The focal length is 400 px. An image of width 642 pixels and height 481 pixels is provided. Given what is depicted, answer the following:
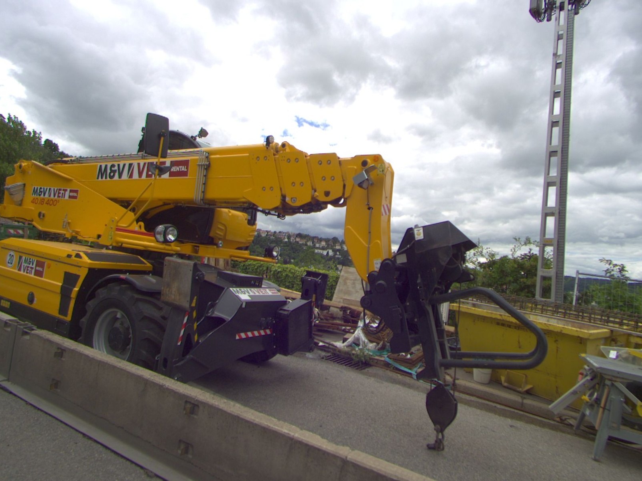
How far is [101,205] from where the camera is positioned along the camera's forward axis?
17.6 feet

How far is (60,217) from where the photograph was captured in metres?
5.77

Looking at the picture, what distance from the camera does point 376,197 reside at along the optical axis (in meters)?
3.71

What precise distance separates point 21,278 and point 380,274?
4186 millimetres

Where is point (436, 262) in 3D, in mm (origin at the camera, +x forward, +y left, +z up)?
(3227, -946, -172)

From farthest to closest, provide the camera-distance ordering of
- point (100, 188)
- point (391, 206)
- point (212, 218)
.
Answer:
point (100, 188), point (212, 218), point (391, 206)

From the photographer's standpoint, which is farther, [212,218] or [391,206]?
[212,218]

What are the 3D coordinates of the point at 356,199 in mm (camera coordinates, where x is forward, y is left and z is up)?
(3803, -348, 383)

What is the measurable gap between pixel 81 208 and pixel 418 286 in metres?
4.79

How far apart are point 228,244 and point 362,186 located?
266 cm

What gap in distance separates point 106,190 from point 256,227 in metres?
2.10

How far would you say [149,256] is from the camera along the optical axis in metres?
4.85

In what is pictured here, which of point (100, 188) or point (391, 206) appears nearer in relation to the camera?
point (391, 206)

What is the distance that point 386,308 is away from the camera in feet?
10.4

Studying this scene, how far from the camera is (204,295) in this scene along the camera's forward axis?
421 centimetres

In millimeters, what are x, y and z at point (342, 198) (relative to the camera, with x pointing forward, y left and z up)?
(3973, -220, 407)

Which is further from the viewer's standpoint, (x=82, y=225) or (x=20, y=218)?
(x=20, y=218)

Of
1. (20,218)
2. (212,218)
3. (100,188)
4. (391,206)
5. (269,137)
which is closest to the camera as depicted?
(391,206)

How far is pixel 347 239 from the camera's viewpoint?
3797mm

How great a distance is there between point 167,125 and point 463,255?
3.06 metres

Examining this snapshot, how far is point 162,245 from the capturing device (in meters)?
3.89

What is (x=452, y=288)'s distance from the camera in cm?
377

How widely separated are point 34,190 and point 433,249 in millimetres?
6119
